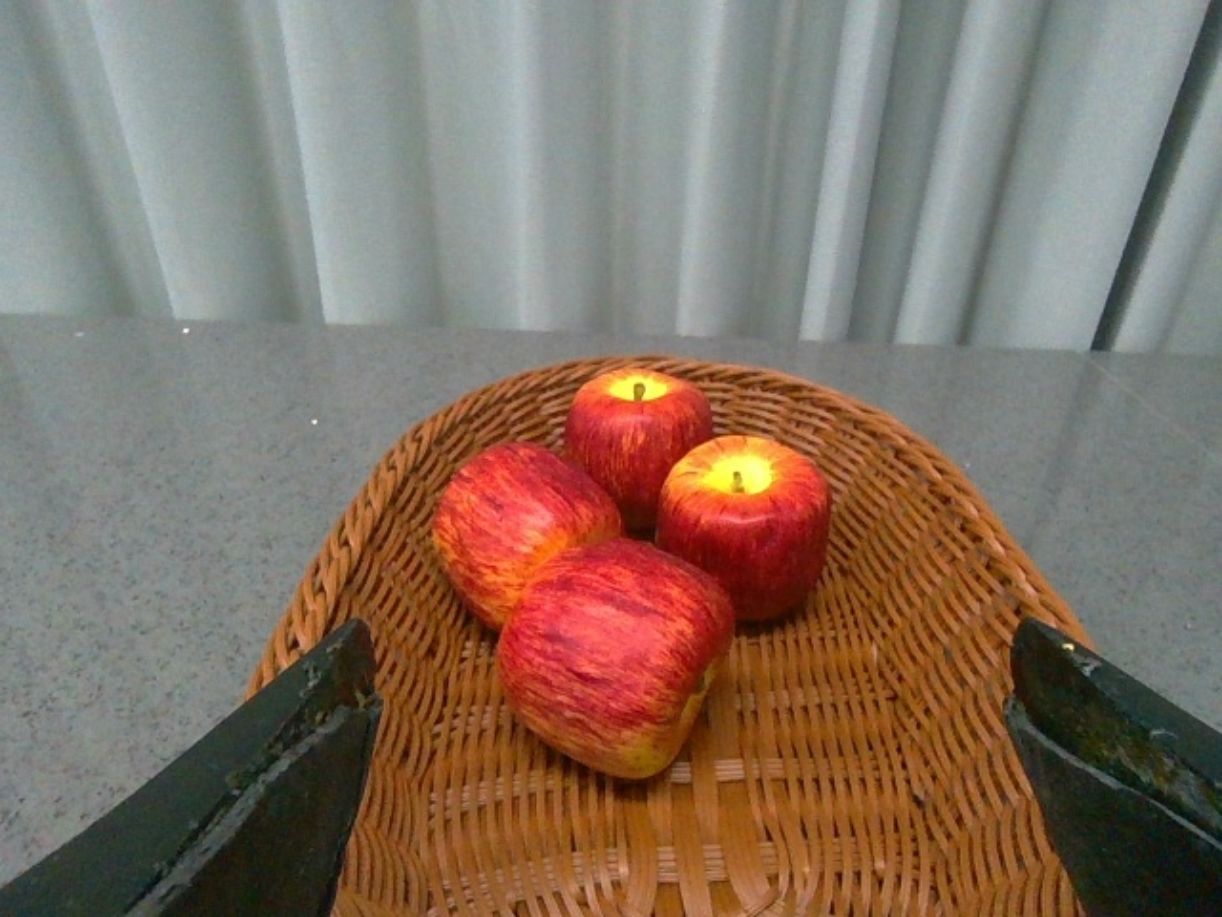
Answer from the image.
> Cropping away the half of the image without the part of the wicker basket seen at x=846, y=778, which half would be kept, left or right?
right
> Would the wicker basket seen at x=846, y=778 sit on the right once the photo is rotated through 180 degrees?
no
